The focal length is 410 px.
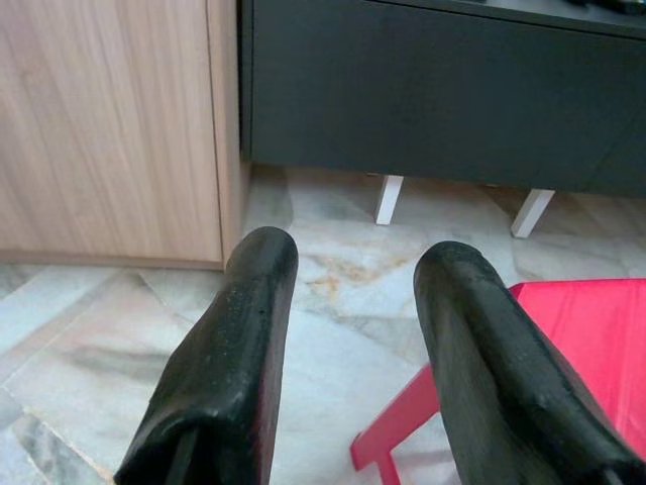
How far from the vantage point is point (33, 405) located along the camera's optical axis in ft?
2.12

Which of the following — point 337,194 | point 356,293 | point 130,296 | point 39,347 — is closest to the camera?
point 39,347

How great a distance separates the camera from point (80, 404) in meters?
0.66

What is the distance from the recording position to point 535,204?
3.499 feet

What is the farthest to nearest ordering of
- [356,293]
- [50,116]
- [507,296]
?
1. [356,293]
2. [50,116]
3. [507,296]

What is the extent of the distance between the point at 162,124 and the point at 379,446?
56.1 cm

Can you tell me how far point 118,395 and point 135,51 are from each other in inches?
21.11

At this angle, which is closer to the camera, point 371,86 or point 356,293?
point 371,86

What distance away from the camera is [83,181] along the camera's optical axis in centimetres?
66.5

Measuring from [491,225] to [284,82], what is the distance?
74.7 cm

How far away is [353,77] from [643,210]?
117.6 centimetres

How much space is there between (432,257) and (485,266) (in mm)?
14

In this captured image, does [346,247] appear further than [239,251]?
Yes

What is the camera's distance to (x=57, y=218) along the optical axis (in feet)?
2.34

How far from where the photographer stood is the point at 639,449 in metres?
0.26

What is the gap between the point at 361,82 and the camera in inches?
29.46

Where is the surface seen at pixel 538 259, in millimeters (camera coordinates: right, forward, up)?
(580, 1091, -49)

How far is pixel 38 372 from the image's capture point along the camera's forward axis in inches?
27.05

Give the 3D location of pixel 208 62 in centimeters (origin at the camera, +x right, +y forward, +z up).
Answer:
(-15.5, 54.9, 24.1)

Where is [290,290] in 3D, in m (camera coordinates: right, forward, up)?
(-0.008, 0.098, -0.012)

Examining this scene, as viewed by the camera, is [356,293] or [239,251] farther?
[356,293]

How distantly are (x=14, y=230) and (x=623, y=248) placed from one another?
1.49 meters

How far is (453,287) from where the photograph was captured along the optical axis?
0.275 ft
